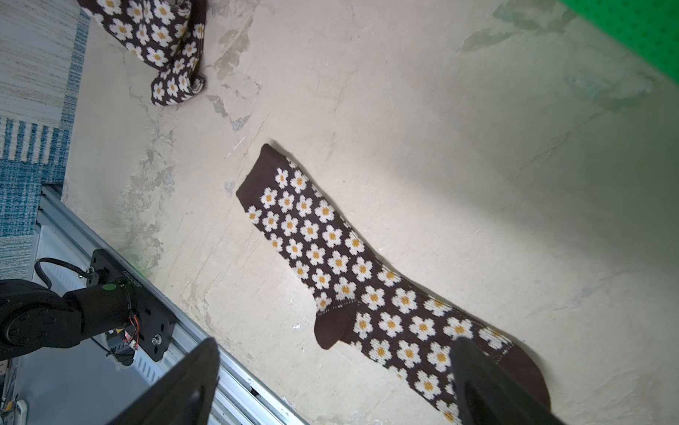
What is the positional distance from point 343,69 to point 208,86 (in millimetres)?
180

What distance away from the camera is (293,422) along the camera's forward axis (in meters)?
0.275

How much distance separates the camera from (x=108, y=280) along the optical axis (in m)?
0.386

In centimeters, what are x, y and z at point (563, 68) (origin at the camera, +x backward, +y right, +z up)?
(-18.1, 16.0, 9.6)

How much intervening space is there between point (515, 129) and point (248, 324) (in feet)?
1.050

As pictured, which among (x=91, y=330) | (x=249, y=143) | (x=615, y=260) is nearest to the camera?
(x=615, y=260)

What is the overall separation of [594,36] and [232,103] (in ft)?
1.066

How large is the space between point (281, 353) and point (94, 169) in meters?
0.428

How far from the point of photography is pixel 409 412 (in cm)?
22.8

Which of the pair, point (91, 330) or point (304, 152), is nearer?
point (304, 152)

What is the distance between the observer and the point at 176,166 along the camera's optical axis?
0.333 m

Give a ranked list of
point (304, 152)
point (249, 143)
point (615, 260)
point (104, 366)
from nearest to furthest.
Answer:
point (615, 260), point (304, 152), point (249, 143), point (104, 366)

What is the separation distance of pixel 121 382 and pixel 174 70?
1.479 feet

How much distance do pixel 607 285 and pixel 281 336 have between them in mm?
282

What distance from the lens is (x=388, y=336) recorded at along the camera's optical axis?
231 mm

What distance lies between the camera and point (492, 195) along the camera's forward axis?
19.9 cm

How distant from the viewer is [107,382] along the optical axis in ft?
1.327

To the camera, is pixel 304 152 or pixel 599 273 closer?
pixel 599 273

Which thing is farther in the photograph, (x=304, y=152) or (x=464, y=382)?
(x=304, y=152)

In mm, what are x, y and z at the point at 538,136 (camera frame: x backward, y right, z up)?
(-187, 147, 52)

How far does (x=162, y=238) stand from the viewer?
0.348 metres

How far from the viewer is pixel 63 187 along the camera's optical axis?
44.9cm

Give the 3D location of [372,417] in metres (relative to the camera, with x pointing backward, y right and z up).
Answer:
(-0.241, 0.032, -0.185)
